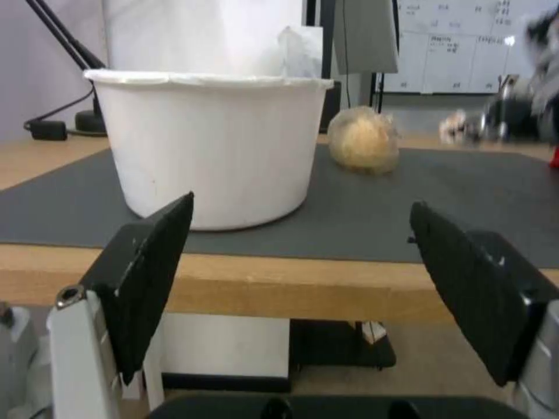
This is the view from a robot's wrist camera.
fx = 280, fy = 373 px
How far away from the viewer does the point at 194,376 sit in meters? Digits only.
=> 1.117
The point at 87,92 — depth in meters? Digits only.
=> 0.752
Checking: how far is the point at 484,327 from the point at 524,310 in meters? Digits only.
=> 0.016
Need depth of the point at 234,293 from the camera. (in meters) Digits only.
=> 0.182
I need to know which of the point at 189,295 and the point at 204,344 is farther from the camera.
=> point at 204,344
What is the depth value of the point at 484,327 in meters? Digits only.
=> 0.086
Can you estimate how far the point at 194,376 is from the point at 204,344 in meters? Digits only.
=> 0.124
